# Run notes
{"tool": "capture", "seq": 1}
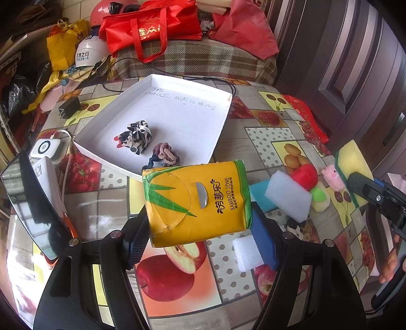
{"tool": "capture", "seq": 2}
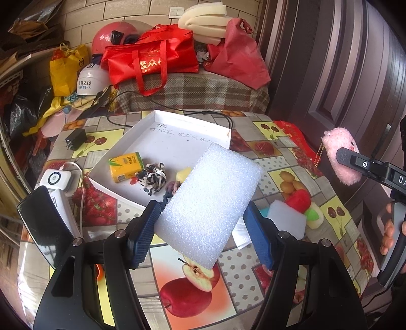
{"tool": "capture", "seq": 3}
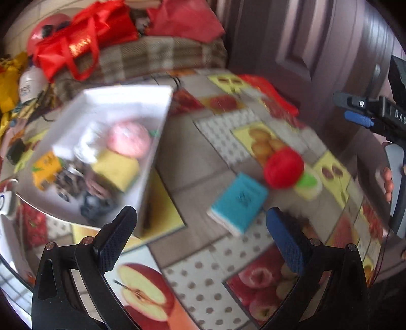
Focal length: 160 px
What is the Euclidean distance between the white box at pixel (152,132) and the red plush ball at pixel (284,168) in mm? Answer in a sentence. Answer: The distance of the white box at pixel (152,132) from the red plush ball at pixel (284,168) is about 202 millimetres.
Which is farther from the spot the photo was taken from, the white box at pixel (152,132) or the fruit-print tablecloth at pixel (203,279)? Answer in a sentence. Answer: In this photo, of the white box at pixel (152,132) and the fruit-print tablecloth at pixel (203,279), the more distant one is the white box.
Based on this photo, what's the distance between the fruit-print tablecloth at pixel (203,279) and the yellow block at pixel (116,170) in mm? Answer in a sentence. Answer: The direct distance between the fruit-print tablecloth at pixel (203,279) and the yellow block at pixel (116,170) works out to 171 millimetres.
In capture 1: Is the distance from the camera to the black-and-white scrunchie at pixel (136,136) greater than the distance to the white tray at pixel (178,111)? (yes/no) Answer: No
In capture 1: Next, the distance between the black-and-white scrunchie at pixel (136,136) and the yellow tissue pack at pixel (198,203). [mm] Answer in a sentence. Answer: distance from the black-and-white scrunchie at pixel (136,136) to the yellow tissue pack at pixel (198,203) is roughly 190 millimetres
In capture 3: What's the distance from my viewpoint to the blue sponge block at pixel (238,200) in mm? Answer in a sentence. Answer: From the look of it, the blue sponge block at pixel (238,200) is 184 millimetres from the camera.
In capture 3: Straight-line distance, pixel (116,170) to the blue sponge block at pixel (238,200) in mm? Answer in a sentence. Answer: Measured point to point, pixel (116,170) and the blue sponge block at pixel (238,200) are 160 millimetres apart.
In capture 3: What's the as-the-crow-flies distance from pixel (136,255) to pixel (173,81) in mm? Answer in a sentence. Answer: The estimated distance from pixel (173,81) to pixel (136,255) is 452 millimetres.
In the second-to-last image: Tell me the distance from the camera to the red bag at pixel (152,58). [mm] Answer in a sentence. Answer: The camera sees the red bag at pixel (152,58) at a depth of 482 millimetres.
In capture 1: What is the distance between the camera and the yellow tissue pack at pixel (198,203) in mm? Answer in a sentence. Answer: The range from the camera to the yellow tissue pack at pixel (198,203) is 96 millimetres.
